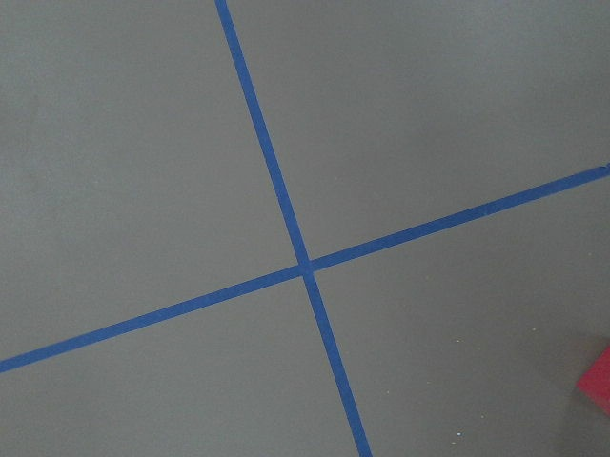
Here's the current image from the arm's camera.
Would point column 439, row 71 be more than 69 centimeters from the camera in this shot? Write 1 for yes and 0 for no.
0
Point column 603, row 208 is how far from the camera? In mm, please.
375 millimeters or so.
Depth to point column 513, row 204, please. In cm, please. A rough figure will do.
It's 38 centimeters away.
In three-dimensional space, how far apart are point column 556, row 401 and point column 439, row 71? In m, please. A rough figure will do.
It's about 0.30 meters.
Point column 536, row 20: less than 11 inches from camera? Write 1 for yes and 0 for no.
0
